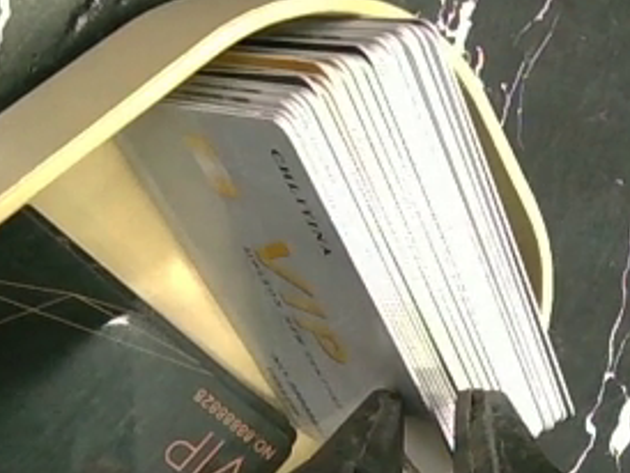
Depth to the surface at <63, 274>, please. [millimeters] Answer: About 168 millimeters from the camera.
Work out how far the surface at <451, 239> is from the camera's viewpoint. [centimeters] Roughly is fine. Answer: I'd estimate 14 centimeters.
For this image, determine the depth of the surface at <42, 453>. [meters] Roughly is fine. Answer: 0.17 meters from the camera.
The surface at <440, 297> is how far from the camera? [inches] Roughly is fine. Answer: Looks like 6 inches.
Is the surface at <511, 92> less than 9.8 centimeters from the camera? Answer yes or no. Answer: No
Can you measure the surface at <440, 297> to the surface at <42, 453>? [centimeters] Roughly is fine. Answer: Looks like 8 centimeters.
